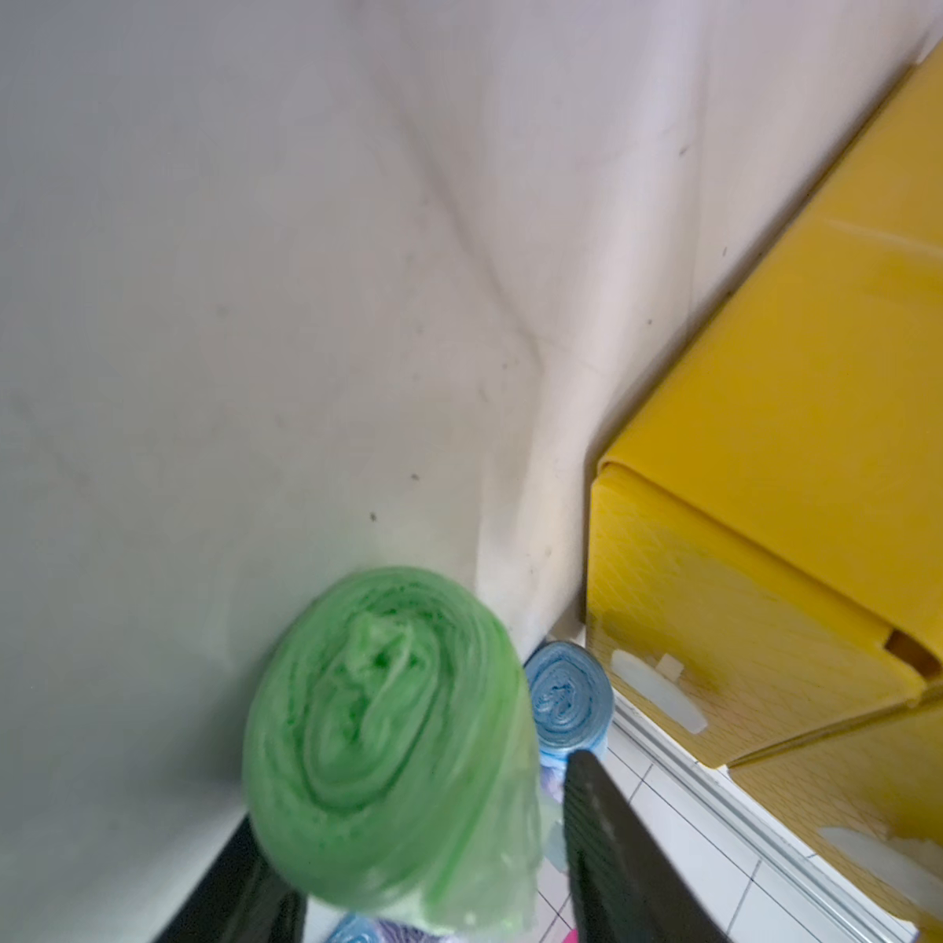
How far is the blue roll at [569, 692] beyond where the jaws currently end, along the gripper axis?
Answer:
0.075 m
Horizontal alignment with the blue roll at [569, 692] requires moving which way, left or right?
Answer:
Right
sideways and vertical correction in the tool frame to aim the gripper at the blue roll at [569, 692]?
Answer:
0.053 m to the right / 0.065 m down
